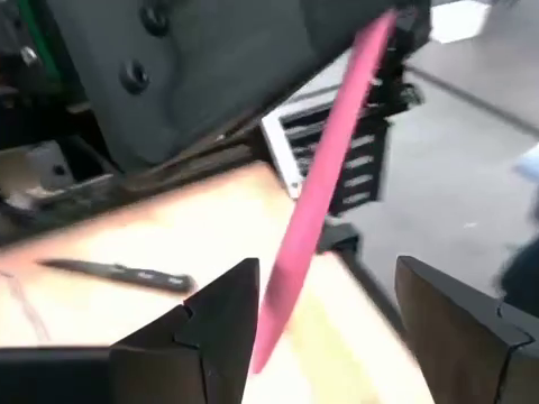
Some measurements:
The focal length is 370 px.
1. With columns numbered from the left edge, is the column shift that would bring the black-handled steel knife at (x=177, y=284) to the centre negative or positive?
Positive
2. In a horizontally flipped copy of this photo, which side would the pink handle at (x=297, y=248) be on compared with the black-handled steel knife at (x=177, y=284), right or left?
Left
3. Would the pink handle at (x=297, y=248) need a longer hook than the black-handled steel knife at (x=177, y=284) to pull it in to the camera?
No
4. At a constant speed, which of the black-handled steel knife at (x=177, y=284) or the pink handle at (x=297, y=248) would the camera reach later if heading straight for it?
The black-handled steel knife
